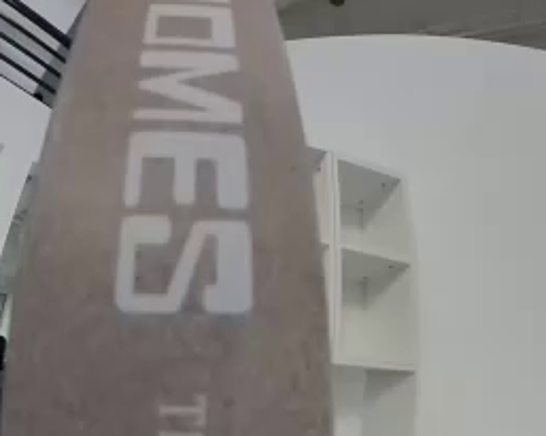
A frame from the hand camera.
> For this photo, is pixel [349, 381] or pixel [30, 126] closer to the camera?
The nearer one is pixel [349, 381].
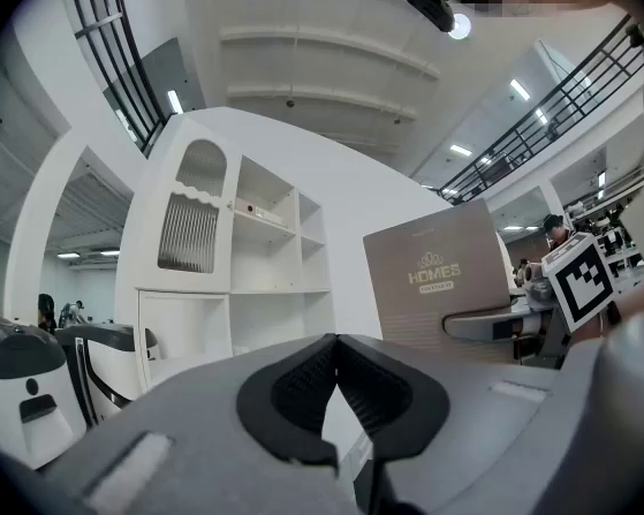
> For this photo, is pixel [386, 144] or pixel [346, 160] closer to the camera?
The nearer one is pixel [346, 160].
